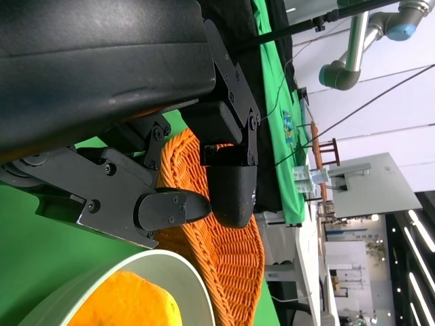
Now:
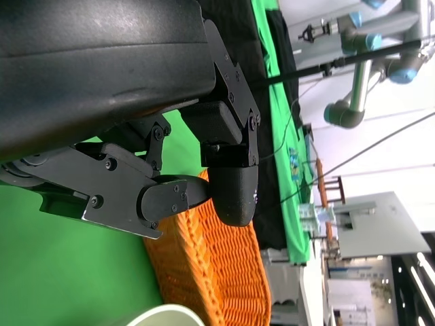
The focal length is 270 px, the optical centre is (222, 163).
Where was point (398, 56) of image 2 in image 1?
[397, 10]
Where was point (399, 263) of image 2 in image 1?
[393, 223]
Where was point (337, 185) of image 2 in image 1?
[332, 147]
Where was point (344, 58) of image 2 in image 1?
[337, 10]
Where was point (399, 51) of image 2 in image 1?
[397, 3]
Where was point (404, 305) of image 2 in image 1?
[396, 262]
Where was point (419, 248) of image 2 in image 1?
[412, 205]
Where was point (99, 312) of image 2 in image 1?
[92, 266]
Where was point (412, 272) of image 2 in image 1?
[405, 232]
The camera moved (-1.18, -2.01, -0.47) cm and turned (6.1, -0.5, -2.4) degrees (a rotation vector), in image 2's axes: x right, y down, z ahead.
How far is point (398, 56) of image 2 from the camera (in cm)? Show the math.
Match in image 1: (397, 10)
Lens distortion: small
With the camera's turn undone = (397, 10) rotated by (-6.1, 0.5, 2.4) degrees = (397, 52)
Shift in y = 52 - 56 = -4 px, too small to triangulate
Depth by eye ~ 133.1 cm
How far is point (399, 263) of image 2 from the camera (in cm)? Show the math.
Match in image 1: (393, 223)
Lens distortion: small
With the camera's turn undone = (393, 223) rotated by (-6.1, 0.5, 2.4) degrees = (398, 262)
Shift in x = 398 - 399 = -1 px, too small to triangulate
Depth by eye ~ 454.7 cm
